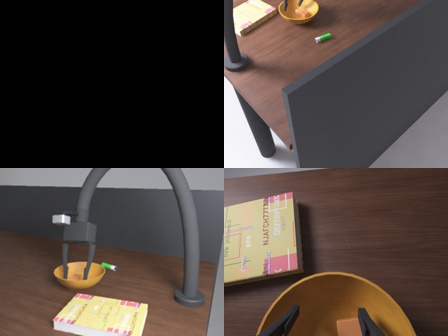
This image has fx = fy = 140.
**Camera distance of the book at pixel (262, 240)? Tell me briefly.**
Close to 223 millimetres.

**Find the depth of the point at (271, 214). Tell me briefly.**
237 millimetres from the camera.

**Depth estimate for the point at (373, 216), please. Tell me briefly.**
About 239 millimetres.

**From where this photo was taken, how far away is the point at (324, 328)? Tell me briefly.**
Around 190 millimetres.

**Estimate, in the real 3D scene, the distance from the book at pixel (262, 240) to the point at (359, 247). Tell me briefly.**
About 156 millimetres.

